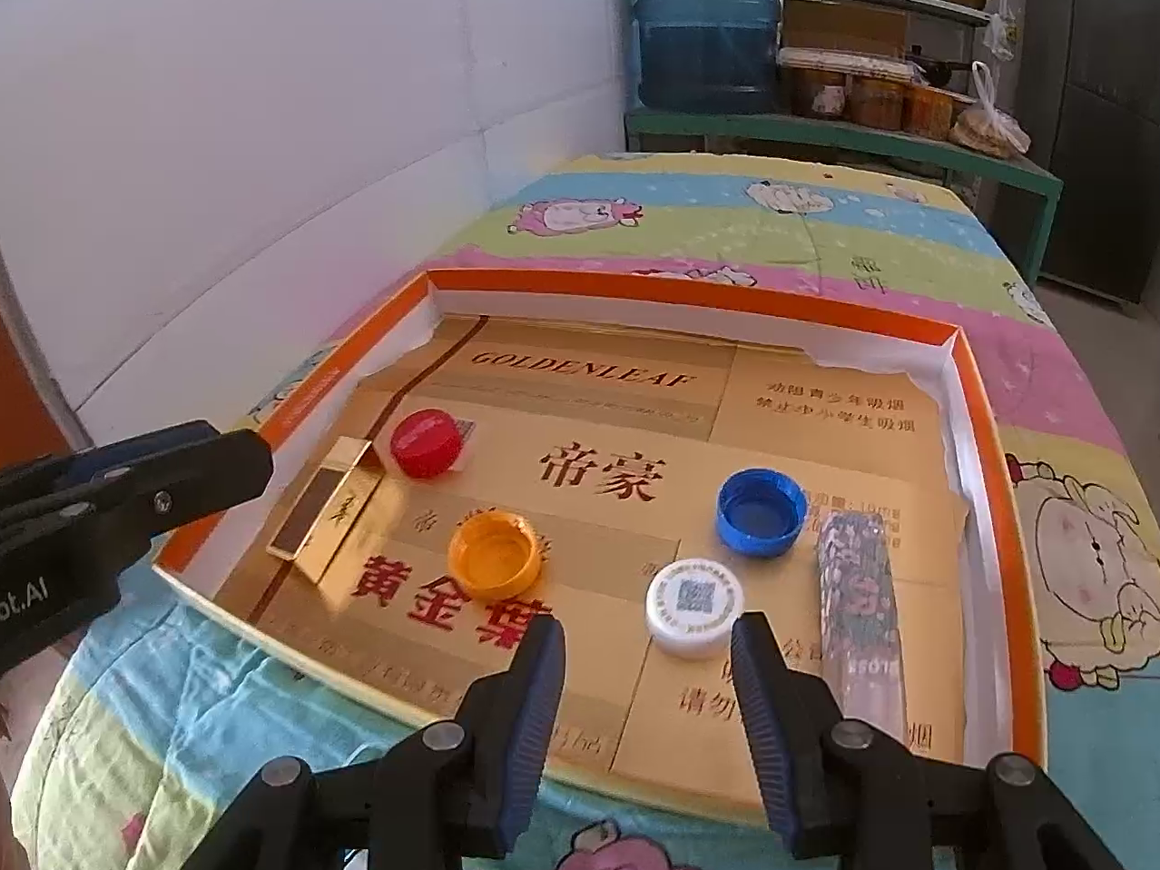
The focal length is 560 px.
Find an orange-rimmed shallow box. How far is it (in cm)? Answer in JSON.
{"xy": [685, 292], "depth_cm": 27.2}
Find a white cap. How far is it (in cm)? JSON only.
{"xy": [693, 596], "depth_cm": 16.4}
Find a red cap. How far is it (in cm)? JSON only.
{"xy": [425, 443], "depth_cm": 21.1}
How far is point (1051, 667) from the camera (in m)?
0.15
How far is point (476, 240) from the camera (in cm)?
41.6
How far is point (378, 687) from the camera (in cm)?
15.7
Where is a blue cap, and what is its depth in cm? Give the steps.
Pixel: (761, 511)
Opposite edges: (715, 509), (806, 517)
Size in pixels = √((806 − 715)² + (517 − 509)²) = 91 px
Physical size ≈ 3.1 cm
Depth = focal length × physical size / size in pixels = 560 × 3.1 / 91 = 19.1 cm
